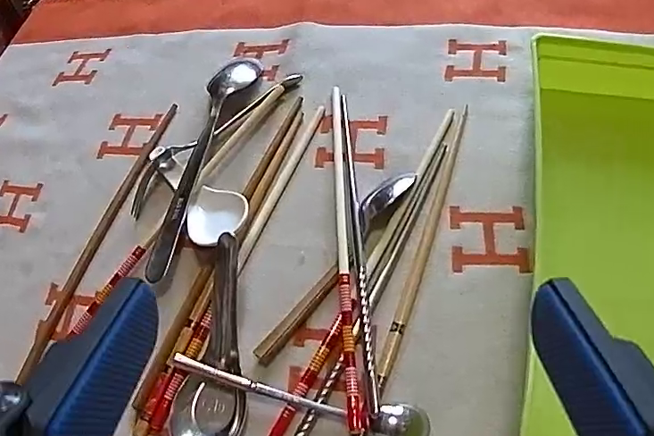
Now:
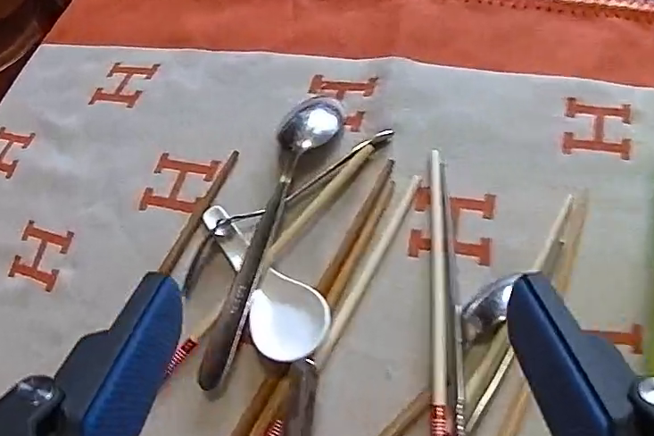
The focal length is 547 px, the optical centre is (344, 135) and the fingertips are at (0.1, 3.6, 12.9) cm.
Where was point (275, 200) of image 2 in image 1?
[205, 133]
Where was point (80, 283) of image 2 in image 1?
[49, 222]
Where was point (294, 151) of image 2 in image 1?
[220, 96]
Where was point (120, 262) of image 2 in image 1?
[83, 201]
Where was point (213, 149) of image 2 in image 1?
[156, 106]
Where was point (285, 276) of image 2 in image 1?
[215, 189]
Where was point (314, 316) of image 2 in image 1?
[237, 210]
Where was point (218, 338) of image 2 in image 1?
[161, 241]
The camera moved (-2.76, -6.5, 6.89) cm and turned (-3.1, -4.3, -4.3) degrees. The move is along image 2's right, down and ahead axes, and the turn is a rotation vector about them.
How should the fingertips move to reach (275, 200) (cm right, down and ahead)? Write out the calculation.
In image 1: (205, 133)
Lens distortion: small
With the camera's turn undone = (205, 133) rotated by (3.1, 4.3, 4.3) degrees = (249, 95)
Disparity in y = 95 - 200 = -105 px
Pixels from centre = 95 - 135 = -40 px
Depth = (focal length * move down - pixels from centre * move ahead) / disparity = (547 * (-6.5) - (-40) * 6.89) / (-105) = (-3555.5 - (-275.6)) / (-105) = -3279.9 / (-105) = 31.2 cm
Right of the camera = (x - centre x) * depth / focal length = (275 - 344) * 31.2 / 547 = -3.9 cm
Down from the camera = (y - centre y) * depth / focal length = (200 - 135) * 31.2 / 547 = 3.7 cm
Offset = (right, down, depth) - fingertips = (-3.9, 3.7, 31.2) - (0.1, 3.6, 12.9) = (-4.0, 0.1, 18.3) cm
Would the fingertips close on that exact spot? no
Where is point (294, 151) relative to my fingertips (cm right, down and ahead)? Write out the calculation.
In image 1: (220, 96)
Lens distortion: small
With the camera's turn undone = (220, 96) rotated by (3.1, 4.3, 4.3) degrees = (266, 59)
Disparity in y = 59 - 151 = -92 px
Pixels from centre = 59 - 135 = -76 px
Depth = (focal length * move down - pixels from centre * move ahead) / disparity = (547 * (-6.5) - (-76) * 6.89) / (-92) = (-3555.5 - (-523.64)) / (-92) = -3031.86 / (-92) = 33.0 cm
Right of the camera = (x - centre x) * depth / focal length = (294 - 344) * 33.0 / 547 = -3.0 cm
Down from the camera = (y - centre y) * depth / focal length = (151 - 135) * 33.0 / 547 = 1.0 cm
Offset = (right, down, depth) - fingertips = (-3.0, 1.0, 33.0) - (0.1, 3.6, 12.9) = (-3.1, -2.6, 20.1) cm
Would the fingertips close on that exact spot? no
